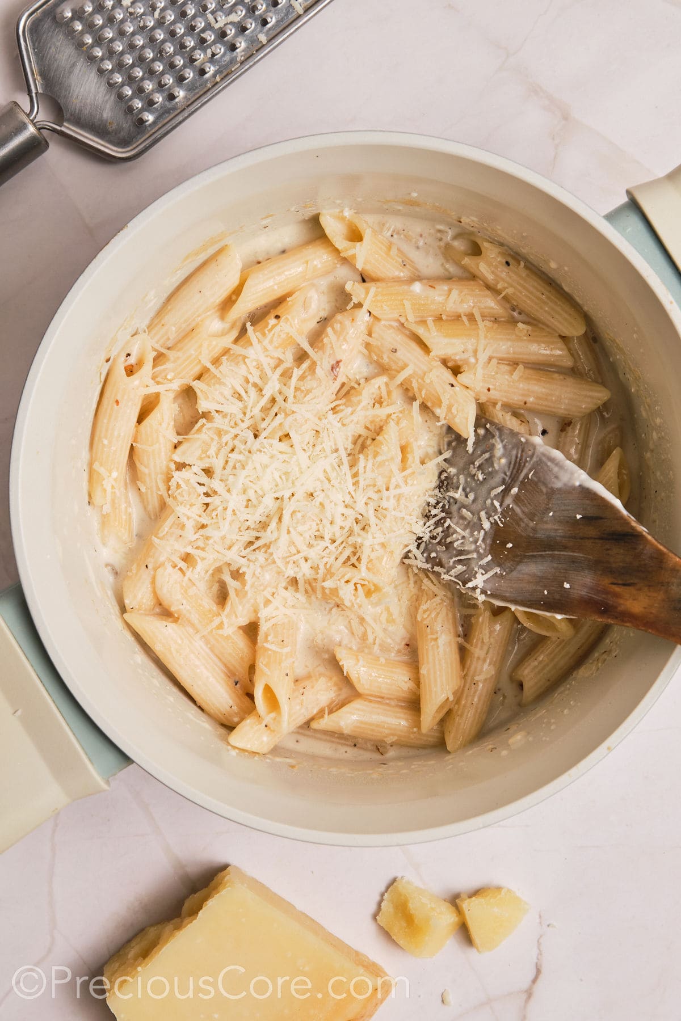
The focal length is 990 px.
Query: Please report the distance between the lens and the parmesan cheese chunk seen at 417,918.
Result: 38.6 centimeters, roughly.
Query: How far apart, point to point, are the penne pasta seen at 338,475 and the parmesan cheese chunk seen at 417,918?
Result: roughly 17.8 centimeters
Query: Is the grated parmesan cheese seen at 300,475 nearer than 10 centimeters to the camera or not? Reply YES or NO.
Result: NO
